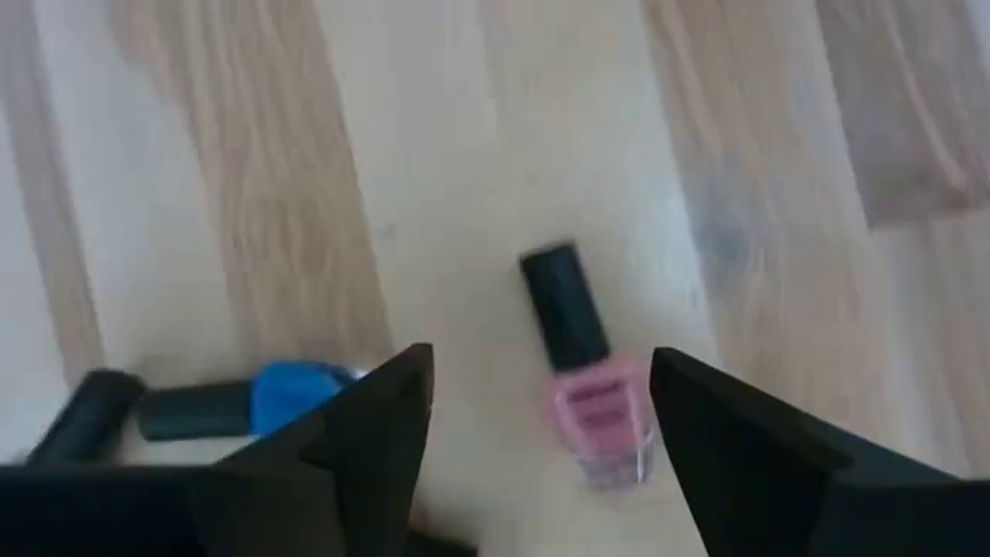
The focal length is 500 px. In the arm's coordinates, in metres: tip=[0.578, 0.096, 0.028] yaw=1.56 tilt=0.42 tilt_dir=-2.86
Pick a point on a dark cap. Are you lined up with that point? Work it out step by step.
Dark cap: pixel (576, 341)
Spot straight below the gripper: (548, 351)
Error right in the image ≈ 0.007 m
Error up in the image ≈ 0.003 m
Image right, in the arm's axes = (cos(yaw), sin(yaw)) = (cos(1.56), sin(1.56)) = (0.011, 1.000)
Image up, in the arm's axes = (-sin(yaw), cos(yaw)) = (-1.000, 0.011)
Move = error right × image right + error up × image up = 0.007 × (0.011, 1.000) + 0.003 × (-1.000, 0.011) = (-0.003, 0.007) m
New position = tip + move = (0.578, 0.096) + (-0.003, 0.007) = (0.575, 0.103) m
Distance to move = √((-0.003)² + 0.007²) = 0.008 m
Lined up (within 0.02 m)? 0.008 < 0.02, so yes
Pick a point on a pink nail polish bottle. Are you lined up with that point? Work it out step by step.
Pink nail polish bottle: pixel (599, 407)
Spot straight below the gripper: (548, 351)
Error right in the image ≈ 0.014 m
Error up in the image ≈ -0.016 m
Image right, in the arm's axes = (cos(yaw), sin(yaw)) = (cos(1.56), sin(1.56)) = (0.011, 1.000)
Image up, in the arm's axes = (-sin(yaw), cos(yaw)) = (-1.000, 0.011)
Move = error right × image right + error up × image up = 0.014 × (0.011, 1.000) + (-0.016) × (-1.000, 0.011) = (0.016, 0.014) m
New position = tip + move = (0.578, 0.096) + (0.016, 0.014) = (0.594, 0.110) m
Distance to move = √(0.016² + 0.014²) = 0.021 m
Lined up (within 0.02 m)? 0.021 ≥ 0.02, so no
